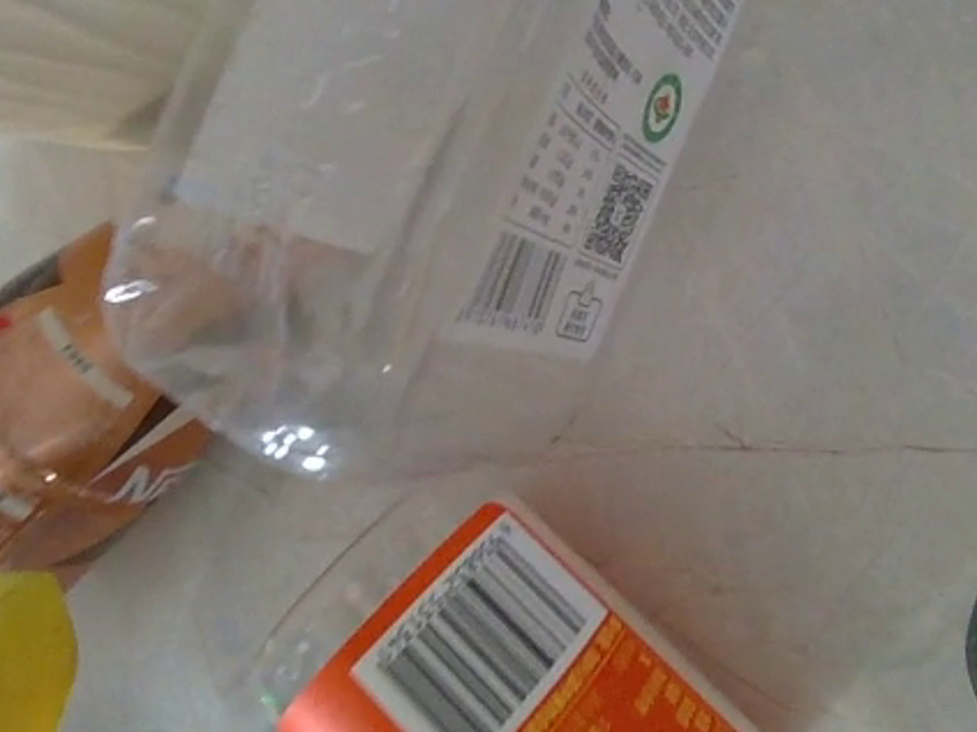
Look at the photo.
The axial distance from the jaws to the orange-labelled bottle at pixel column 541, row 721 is 2.4 cm.
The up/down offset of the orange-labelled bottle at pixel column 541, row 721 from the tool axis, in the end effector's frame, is 4.8 cm down.
